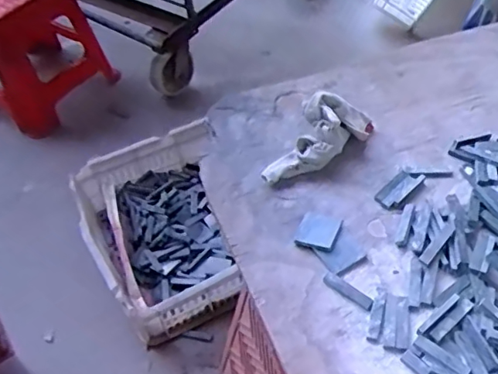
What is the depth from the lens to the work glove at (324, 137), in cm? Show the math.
Opposite edges: (334, 93), (271, 184)
Physical size parallel to the image plane ≈ 15.6 cm
Apparent size = √((334 − 271)² + (184 − 93)²) = 111 px
Focal length ≈ 540 px
Depth = focal length × physical size ÷ apparent size = 540 × 15.6 ÷ 111 = 75.9 cm
